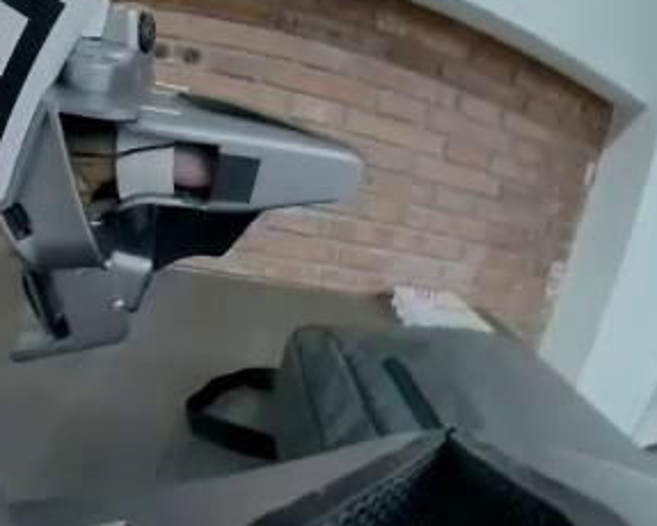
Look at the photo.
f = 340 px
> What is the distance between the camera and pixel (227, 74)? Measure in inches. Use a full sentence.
Looking through the camera, pixel (227, 74) is about 27.4 in away.
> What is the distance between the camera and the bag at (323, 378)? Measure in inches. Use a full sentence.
Looking through the camera, the bag at (323, 378) is about 11.3 in away.
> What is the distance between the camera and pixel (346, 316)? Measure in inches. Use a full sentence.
Looking through the camera, pixel (346, 316) is about 28.1 in away.
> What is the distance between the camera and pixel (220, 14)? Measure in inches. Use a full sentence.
Looking through the camera, pixel (220, 14) is about 25.9 in away.
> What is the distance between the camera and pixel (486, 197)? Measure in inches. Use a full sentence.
Looking through the camera, pixel (486, 197) is about 30.8 in away.
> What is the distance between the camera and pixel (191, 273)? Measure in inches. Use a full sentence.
Looking through the camera, pixel (191, 273) is about 31.0 in away.
